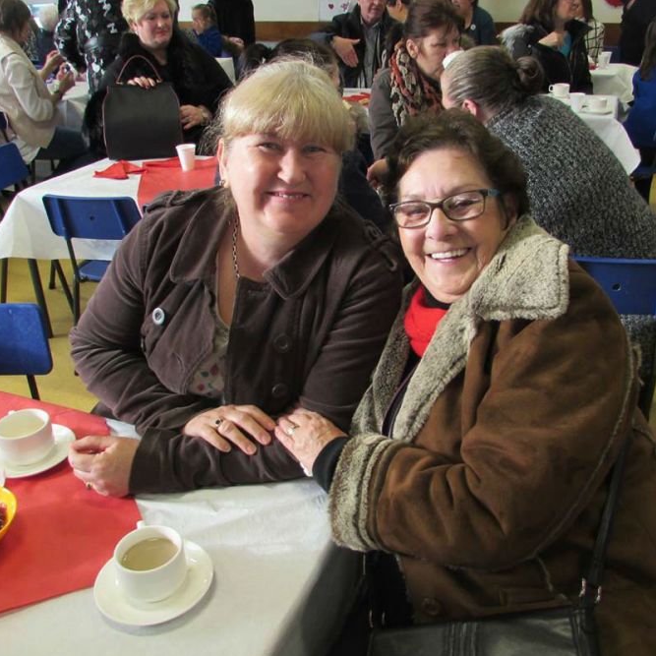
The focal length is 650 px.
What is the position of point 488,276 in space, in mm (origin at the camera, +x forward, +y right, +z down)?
(1008, 249, -80)

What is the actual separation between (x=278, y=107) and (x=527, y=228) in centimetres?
53

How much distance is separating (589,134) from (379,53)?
339 centimetres

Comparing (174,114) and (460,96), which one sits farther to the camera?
(174,114)

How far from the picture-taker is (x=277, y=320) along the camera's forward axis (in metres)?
1.30

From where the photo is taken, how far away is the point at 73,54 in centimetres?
425

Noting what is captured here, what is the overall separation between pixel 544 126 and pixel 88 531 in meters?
1.67

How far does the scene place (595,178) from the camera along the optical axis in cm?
187

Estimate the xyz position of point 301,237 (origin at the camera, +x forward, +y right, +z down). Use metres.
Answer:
(1.34, -0.05, -0.19)

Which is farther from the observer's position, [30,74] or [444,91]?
[30,74]

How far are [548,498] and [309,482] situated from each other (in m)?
0.39

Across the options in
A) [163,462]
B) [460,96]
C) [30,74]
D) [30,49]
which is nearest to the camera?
[163,462]

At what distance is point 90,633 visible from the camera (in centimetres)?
81

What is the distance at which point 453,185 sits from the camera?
3.72 ft

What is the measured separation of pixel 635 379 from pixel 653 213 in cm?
133

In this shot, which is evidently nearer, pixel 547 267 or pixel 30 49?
pixel 547 267

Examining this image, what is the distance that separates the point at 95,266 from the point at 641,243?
2145mm

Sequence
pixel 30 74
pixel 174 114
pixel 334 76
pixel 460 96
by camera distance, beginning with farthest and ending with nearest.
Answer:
pixel 30 74 > pixel 174 114 > pixel 334 76 > pixel 460 96

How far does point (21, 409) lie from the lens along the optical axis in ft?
4.10

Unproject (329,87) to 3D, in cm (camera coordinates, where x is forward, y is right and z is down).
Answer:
(134, 0, -50)

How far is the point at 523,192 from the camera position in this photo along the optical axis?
46.4 inches

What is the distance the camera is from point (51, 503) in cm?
103

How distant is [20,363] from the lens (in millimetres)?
1595
